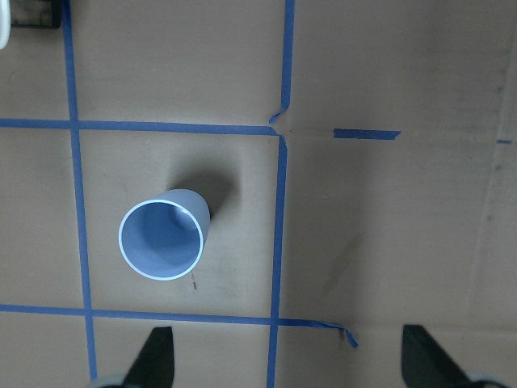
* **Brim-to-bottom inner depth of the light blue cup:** 9.9 cm
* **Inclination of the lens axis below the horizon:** 76 deg
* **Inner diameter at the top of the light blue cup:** 7.4 cm
